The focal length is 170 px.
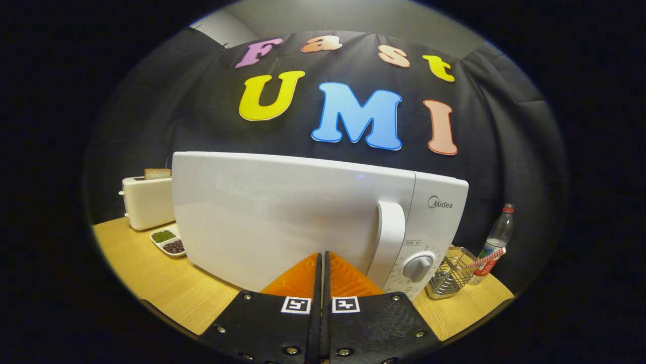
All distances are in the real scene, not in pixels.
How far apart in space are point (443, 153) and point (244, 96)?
34.46 inches

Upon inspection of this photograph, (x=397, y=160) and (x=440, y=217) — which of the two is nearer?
(x=440, y=217)

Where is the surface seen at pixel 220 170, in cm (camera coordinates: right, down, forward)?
(-10.6, -2.0, 13.8)

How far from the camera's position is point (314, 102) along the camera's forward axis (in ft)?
1.767

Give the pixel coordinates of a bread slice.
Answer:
[157,173]

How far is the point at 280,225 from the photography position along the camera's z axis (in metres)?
0.141

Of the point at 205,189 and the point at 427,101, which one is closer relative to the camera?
the point at 205,189

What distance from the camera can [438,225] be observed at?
125 millimetres

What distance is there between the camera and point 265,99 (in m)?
0.551

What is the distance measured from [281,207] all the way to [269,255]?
64 millimetres

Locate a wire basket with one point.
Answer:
[451, 275]

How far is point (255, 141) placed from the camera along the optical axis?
558 millimetres

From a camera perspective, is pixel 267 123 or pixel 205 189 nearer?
pixel 205 189

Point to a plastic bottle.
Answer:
(497, 240)

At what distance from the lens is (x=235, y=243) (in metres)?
0.153

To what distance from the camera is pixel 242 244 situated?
0.152 metres

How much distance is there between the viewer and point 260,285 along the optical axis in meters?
0.164

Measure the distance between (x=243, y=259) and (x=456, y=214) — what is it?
23.3 centimetres

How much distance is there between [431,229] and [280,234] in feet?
0.460

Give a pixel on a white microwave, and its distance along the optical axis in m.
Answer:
(282, 212), 0.138 m

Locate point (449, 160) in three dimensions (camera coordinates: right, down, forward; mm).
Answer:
(475, -126, 513)

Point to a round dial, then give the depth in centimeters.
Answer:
(418, 267), 12.4 centimeters

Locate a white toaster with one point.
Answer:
(146, 202)
